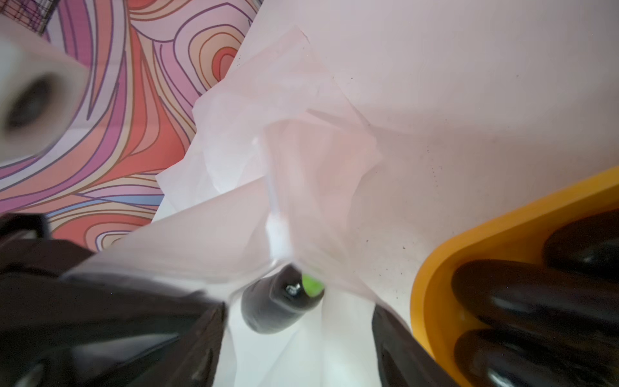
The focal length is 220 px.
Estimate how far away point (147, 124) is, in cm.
50.2
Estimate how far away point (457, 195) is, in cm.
20.1
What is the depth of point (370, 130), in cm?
27.0
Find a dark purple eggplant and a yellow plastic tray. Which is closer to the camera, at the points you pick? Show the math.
Dark purple eggplant: at (553, 307), depth ≈ 11.6 cm
Yellow plastic tray: at (441, 317), depth ≈ 16.3 cm
Depths: 11.6 < 16.3
Answer: dark purple eggplant
